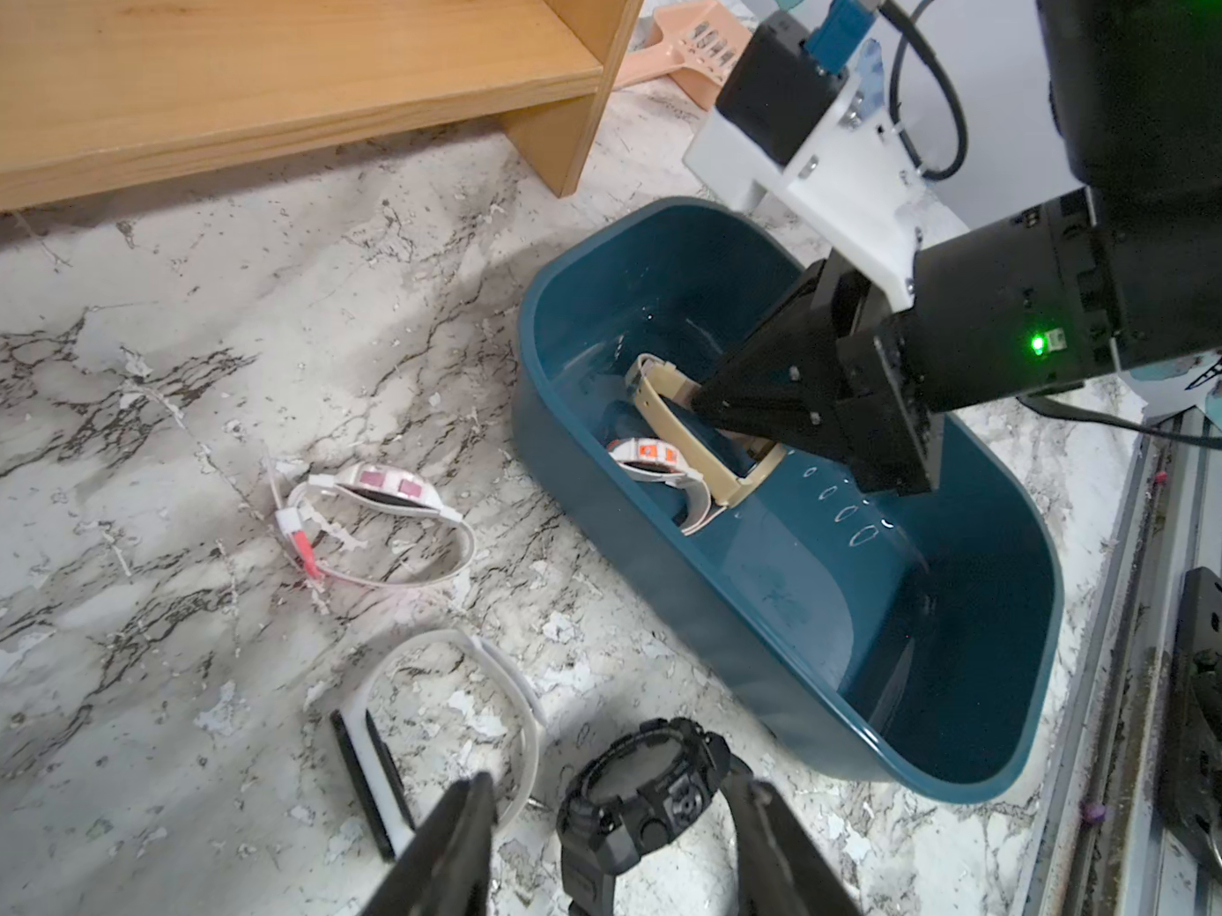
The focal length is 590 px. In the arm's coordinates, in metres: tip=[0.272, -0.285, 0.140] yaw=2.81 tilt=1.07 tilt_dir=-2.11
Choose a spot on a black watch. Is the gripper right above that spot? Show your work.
Black watch: pixel (659, 807)
Where the gripper would land: (473, 841)
Gap right in the picture ≈ 0.044 m
Gap up in the picture ≈ 0.007 m
Picture right, in the arm's axes = (cos(yaw), sin(yaw)) = (cos(2.81), sin(2.81)) = (-0.946, 0.326)
Picture up, in the arm's axes = (-sin(yaw), cos(yaw)) = (-0.326, -0.946)
Move = gap right * picture right + gap up * picture up = 0.044 * (-0.946, 0.326) + 0.007 * (-0.326, -0.946) = (-0.044, 0.008) m
New position = tip + move = (0.272, -0.285) + (-0.044, 0.008) = (0.228, -0.277) m
Distance to move = sqrt((-0.044)^2 + 0.008^2) = 0.045 m
Lined up (within 0.02 m)? 0.045 >= 0.02, so no
